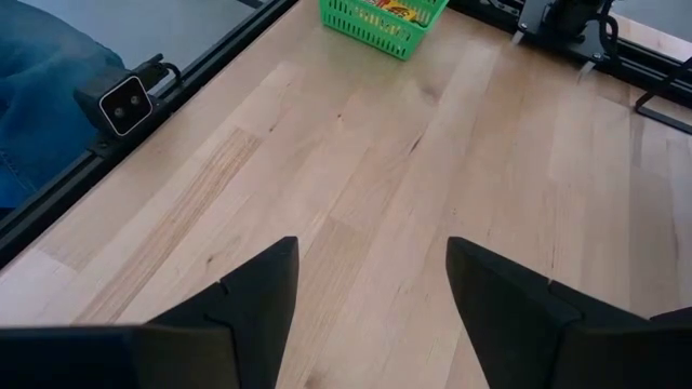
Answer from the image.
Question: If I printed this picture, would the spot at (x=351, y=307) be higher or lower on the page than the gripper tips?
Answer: Lower.

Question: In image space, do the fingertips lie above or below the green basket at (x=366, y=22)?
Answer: Below.

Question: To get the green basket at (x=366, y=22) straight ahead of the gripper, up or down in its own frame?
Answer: Up.

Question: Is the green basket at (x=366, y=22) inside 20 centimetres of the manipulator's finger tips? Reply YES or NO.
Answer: NO.

